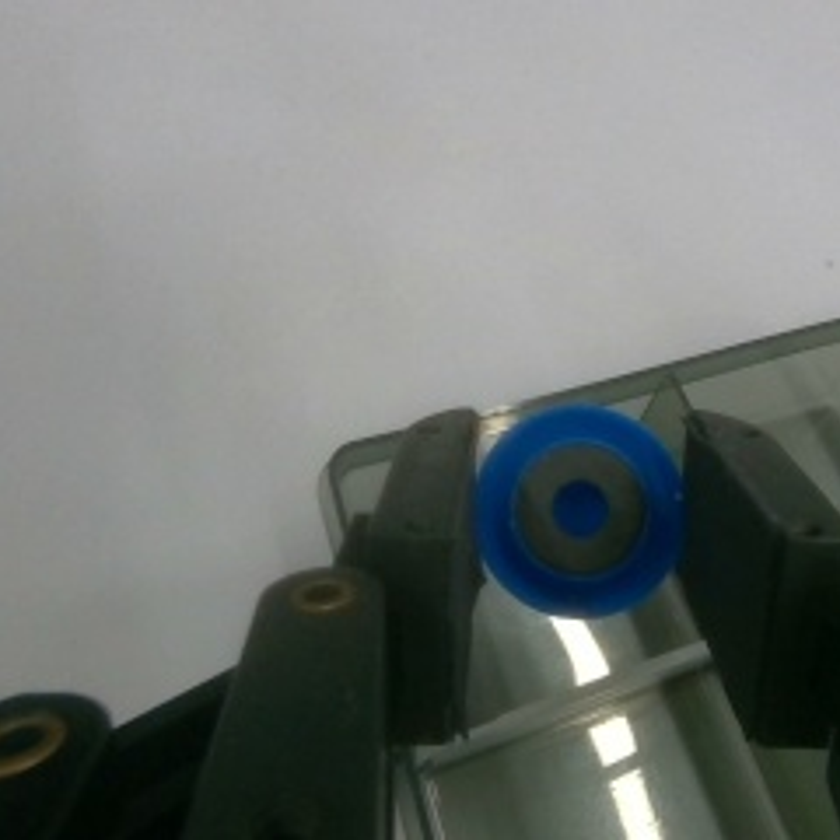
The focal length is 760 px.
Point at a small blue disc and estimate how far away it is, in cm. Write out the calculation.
Pixel: (558, 516)
Edges: (579, 407), (579, 614)
Size in pixels = 614 - 407 = 207 px
Actual size ≈ 2.3 cm
Distance from the camera = focal length · actual size / size in pixels = 760 · 2.3 / 207 = 8.4 cm
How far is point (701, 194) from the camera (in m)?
0.223
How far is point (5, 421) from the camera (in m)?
0.162
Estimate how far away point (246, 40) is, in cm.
22.6
